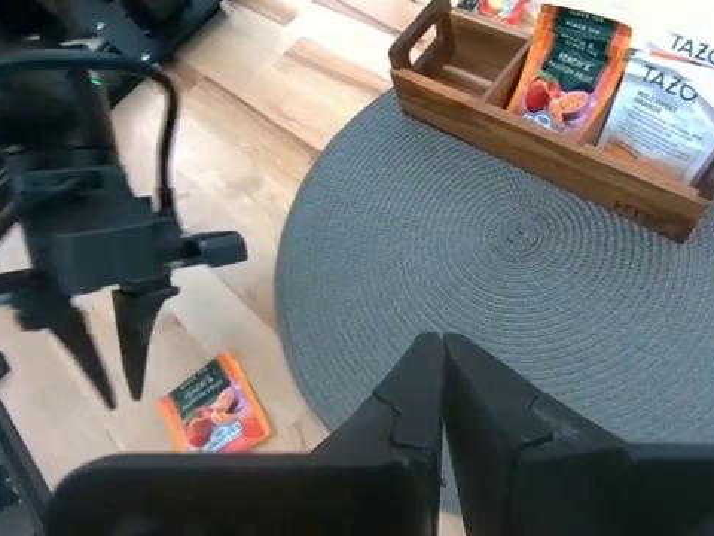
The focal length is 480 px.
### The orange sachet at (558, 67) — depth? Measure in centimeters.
32.2 centimeters

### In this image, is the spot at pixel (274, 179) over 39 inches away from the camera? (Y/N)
N

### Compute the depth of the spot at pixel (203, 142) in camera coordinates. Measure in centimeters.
48.2 centimeters

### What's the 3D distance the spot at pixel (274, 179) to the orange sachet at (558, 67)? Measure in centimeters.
24.6 centimeters

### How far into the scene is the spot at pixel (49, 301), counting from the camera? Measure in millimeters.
272 millimeters

